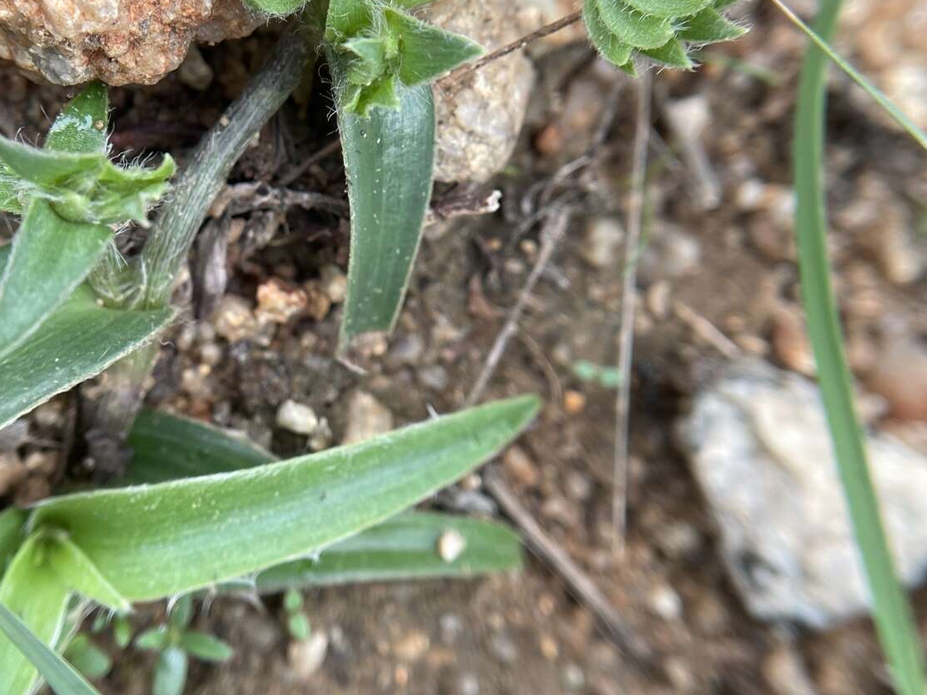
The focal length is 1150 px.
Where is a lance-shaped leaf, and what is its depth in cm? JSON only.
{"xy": [272, 505], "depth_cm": 11.8}
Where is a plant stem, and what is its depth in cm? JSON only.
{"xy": [214, 168], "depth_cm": 12.0}
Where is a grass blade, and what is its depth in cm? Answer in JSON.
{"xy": [833, 343], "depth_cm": 13.3}
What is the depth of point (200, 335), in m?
0.141
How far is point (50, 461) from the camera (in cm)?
13.5
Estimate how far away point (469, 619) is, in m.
0.147
